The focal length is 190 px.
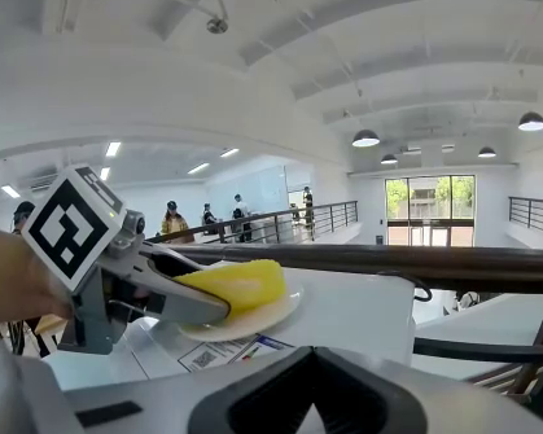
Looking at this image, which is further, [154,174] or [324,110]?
[154,174]

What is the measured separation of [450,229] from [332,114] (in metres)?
5.087

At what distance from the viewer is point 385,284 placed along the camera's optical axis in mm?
218

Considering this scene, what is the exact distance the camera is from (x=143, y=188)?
5.396 metres

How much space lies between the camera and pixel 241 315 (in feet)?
0.633

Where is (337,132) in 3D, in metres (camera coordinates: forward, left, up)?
(5.596, -1.890, 2.607)

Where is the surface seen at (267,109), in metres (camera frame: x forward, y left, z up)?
(3.582, 0.129, 2.010)

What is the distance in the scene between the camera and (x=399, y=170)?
532.5 centimetres

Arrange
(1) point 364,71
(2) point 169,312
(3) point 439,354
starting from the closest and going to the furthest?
(2) point 169,312 < (3) point 439,354 < (1) point 364,71

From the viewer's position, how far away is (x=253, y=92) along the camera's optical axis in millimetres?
3345

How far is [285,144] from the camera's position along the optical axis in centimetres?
392.6

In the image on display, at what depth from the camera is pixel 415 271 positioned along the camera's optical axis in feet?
0.884

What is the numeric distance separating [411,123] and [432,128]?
0.671 meters

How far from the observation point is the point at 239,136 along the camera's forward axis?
3.139 meters

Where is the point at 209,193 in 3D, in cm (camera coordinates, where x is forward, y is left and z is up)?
(641.9, 199.0, 76.1)

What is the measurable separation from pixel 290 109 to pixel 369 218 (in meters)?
4.325

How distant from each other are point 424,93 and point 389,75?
1.198 meters

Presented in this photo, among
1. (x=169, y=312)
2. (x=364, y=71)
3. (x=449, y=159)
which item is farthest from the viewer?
(x=449, y=159)

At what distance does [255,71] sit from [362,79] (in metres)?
1.983

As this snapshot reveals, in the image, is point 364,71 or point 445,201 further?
point 445,201

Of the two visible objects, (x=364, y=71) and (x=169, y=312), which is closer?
(x=169, y=312)

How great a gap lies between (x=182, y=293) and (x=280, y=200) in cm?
514.8

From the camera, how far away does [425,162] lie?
4582mm
